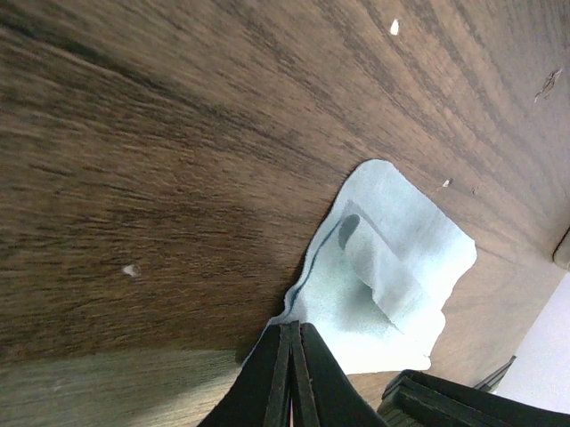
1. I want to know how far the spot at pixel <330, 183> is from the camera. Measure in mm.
84
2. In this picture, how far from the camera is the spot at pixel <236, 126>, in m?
0.060
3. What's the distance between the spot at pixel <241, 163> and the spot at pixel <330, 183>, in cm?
2.7
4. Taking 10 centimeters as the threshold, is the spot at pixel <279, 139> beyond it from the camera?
no
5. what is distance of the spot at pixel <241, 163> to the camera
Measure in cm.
6.5
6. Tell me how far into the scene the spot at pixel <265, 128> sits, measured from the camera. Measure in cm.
6.5
